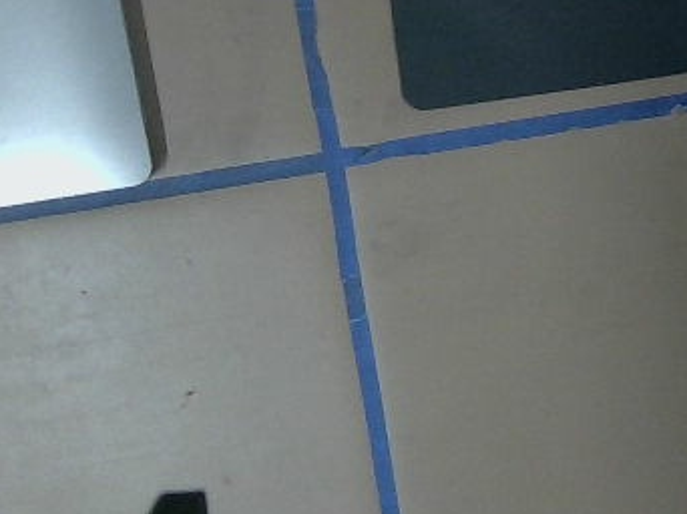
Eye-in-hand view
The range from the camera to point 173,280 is 49.2 cm.
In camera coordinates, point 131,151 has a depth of 46.8 cm.
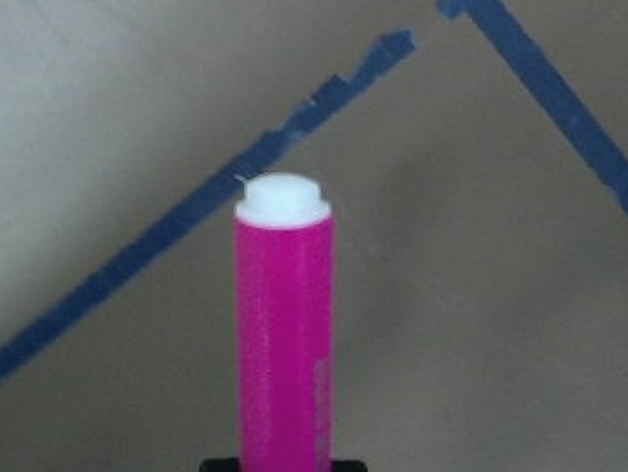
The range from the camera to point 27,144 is 22.2 cm.
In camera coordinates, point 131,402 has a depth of 24.1 cm.
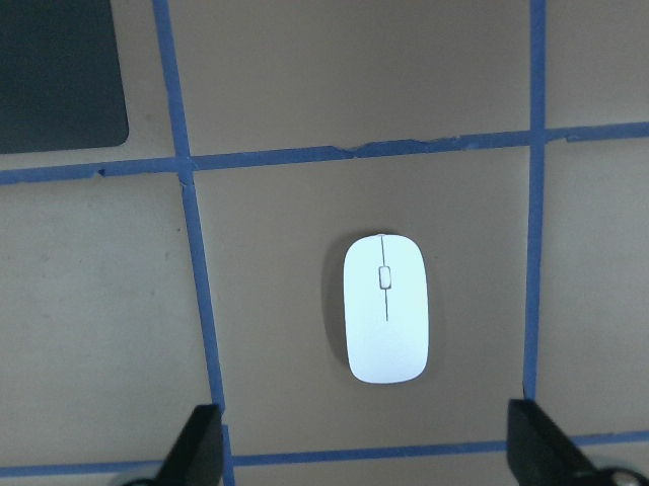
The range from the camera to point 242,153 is 32.1 cm.
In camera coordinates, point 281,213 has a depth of 33.1 cm.
